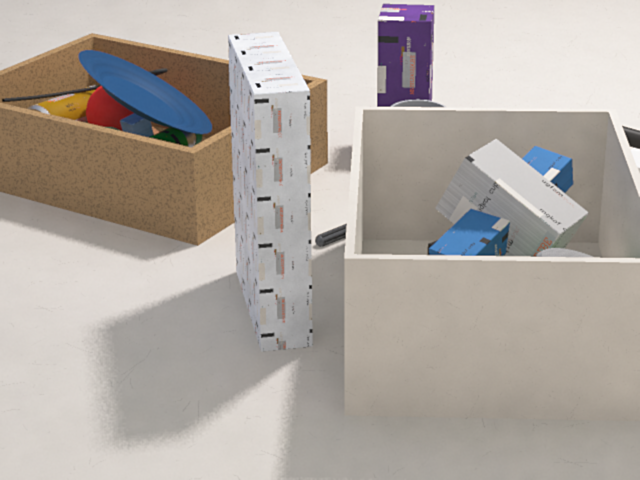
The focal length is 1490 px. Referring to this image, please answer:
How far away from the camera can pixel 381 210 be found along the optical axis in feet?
5.831

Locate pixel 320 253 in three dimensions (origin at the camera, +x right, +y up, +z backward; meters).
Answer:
(0.001, -0.016, -1.768)

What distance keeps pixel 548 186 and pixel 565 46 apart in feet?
3.197

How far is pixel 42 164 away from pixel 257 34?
1.361 ft

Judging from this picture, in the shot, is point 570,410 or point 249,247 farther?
point 249,247

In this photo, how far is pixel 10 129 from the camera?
1.886 metres

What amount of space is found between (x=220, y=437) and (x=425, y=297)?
0.774 feet

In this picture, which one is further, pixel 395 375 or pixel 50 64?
pixel 50 64

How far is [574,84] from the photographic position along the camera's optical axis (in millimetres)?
2299

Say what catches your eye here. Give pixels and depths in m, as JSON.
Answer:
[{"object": "cube", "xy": [137, 125], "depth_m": 1.887}, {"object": "plate", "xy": [144, 93], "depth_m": 1.956}]

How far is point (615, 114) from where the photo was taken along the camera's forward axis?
1702mm

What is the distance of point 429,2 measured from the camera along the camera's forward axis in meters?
2.704

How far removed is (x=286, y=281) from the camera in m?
1.527

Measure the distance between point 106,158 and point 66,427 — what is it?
478mm

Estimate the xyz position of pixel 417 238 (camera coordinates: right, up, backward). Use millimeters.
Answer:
(117, 2, -1791)

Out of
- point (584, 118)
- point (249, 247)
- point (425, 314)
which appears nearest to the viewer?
point (425, 314)

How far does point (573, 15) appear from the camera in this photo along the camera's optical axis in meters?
2.625

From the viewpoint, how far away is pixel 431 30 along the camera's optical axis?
1.940 meters
